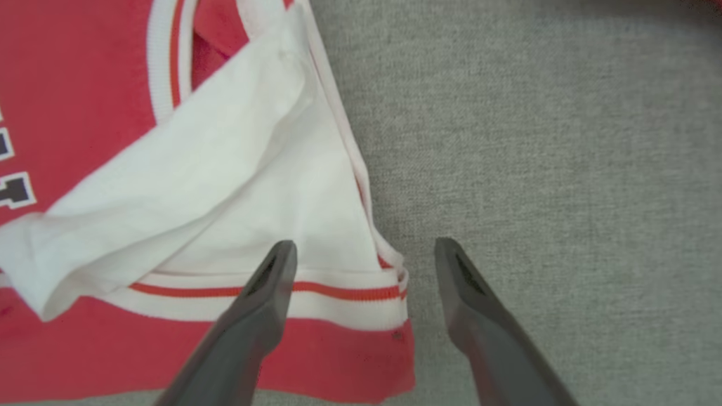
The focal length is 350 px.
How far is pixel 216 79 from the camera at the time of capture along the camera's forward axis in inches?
4.12

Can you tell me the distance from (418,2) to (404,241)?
0.079 metres

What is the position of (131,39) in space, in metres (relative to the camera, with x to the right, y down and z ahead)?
(-0.080, -0.057, 0.119)

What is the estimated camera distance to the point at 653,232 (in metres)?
0.113

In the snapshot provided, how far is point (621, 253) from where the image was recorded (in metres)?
0.114

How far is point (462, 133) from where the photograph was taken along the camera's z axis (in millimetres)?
115

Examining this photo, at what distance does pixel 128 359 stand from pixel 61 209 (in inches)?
2.46

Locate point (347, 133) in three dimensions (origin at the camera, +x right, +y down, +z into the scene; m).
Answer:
(-0.004, -0.021, 0.107)

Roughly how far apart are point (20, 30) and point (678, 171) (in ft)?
0.775

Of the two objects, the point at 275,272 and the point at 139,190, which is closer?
the point at 275,272

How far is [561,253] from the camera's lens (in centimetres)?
11.5

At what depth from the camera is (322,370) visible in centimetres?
12.3

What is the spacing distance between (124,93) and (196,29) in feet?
0.117

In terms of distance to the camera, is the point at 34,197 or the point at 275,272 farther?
the point at 34,197

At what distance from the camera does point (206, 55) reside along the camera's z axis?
0.389 feet

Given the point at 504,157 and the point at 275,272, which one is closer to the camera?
the point at 275,272

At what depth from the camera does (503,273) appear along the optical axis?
115 millimetres

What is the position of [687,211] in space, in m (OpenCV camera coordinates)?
(0.107, 0.003, 0.113)

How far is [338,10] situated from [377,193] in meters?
0.062

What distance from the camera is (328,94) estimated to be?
10.6 cm

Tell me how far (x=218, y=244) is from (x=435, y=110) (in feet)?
0.277
